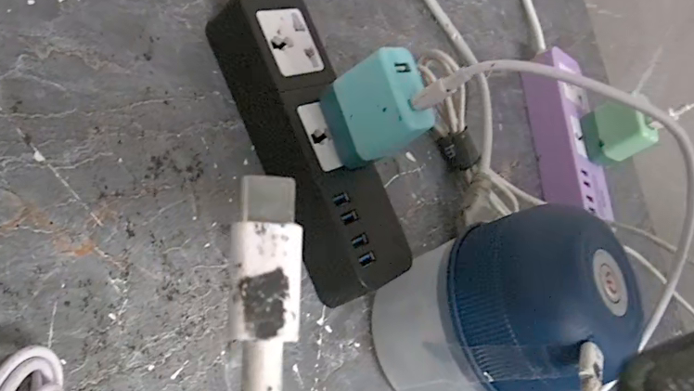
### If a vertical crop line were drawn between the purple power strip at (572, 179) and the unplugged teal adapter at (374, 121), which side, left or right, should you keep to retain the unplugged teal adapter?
Left.

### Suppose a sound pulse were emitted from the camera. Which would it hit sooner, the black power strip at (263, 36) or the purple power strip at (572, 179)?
The black power strip.

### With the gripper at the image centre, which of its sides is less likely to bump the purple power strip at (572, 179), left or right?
Left.

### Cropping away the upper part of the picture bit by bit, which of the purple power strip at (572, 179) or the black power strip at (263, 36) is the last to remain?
The purple power strip.

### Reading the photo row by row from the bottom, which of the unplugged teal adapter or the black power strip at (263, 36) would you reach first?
The unplugged teal adapter.

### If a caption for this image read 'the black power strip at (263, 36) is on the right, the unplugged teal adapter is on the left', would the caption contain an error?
Yes.

